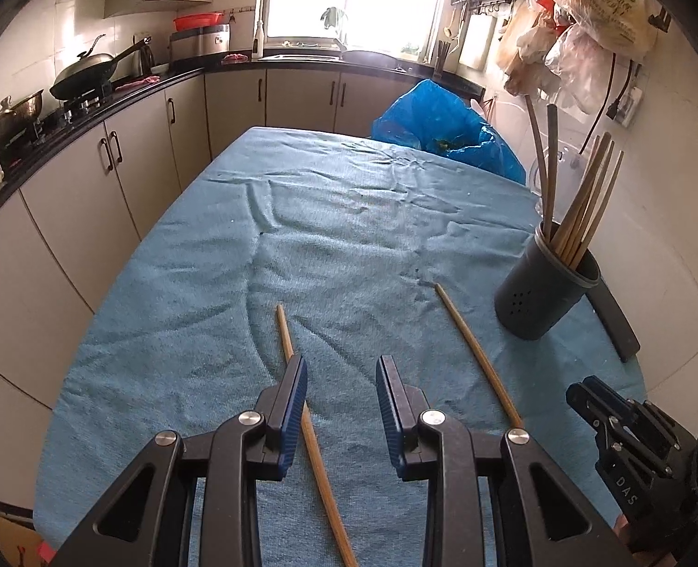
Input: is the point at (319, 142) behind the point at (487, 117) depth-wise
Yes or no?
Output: No.
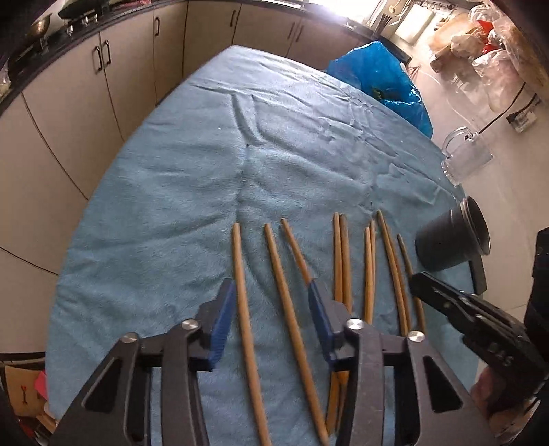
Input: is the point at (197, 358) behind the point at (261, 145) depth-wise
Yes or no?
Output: No.
